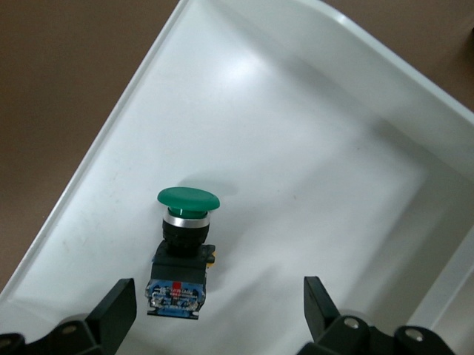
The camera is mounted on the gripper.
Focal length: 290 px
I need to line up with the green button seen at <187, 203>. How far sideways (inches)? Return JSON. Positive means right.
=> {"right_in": -0.7}
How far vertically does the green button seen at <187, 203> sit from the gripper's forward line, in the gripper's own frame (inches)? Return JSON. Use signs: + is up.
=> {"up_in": 1.8}
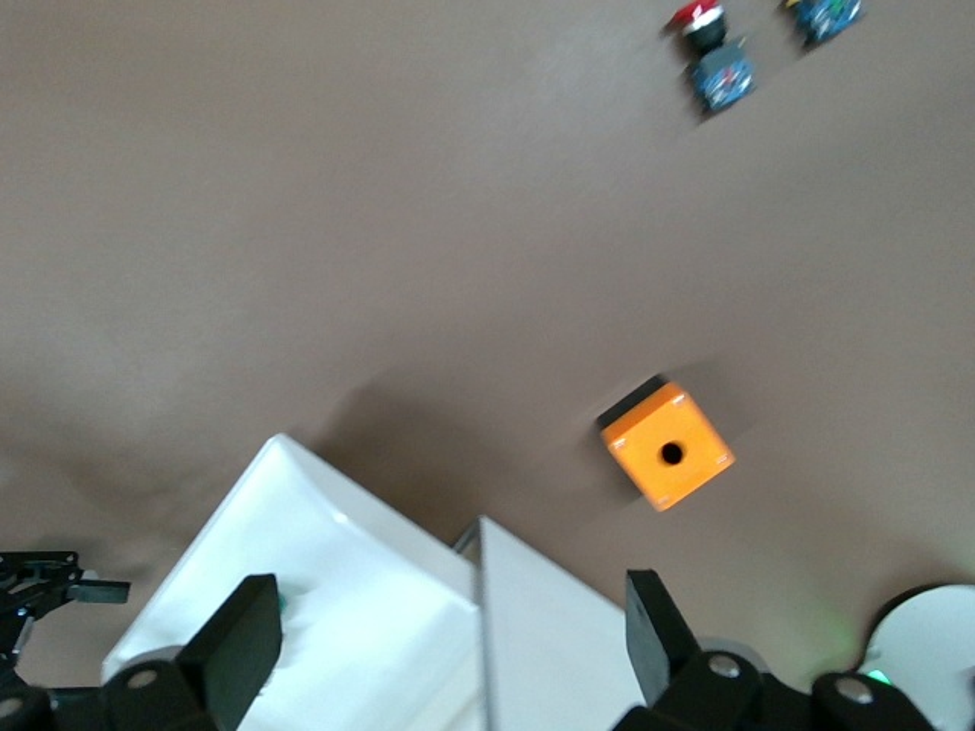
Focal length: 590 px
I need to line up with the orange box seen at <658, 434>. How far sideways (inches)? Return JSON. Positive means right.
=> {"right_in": 5.8}
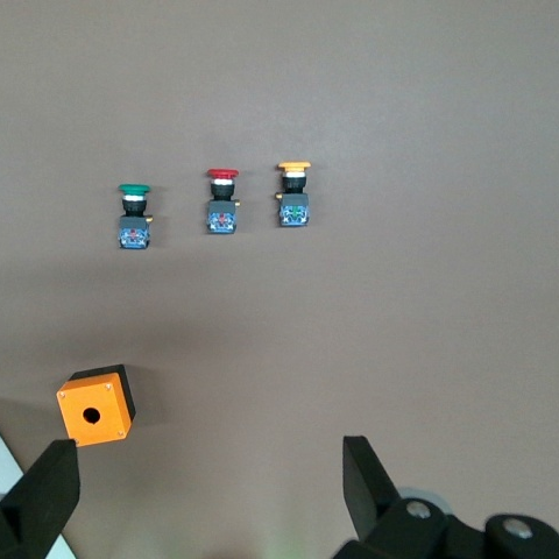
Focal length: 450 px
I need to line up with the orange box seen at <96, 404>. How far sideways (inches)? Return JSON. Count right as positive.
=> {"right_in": -6.5}
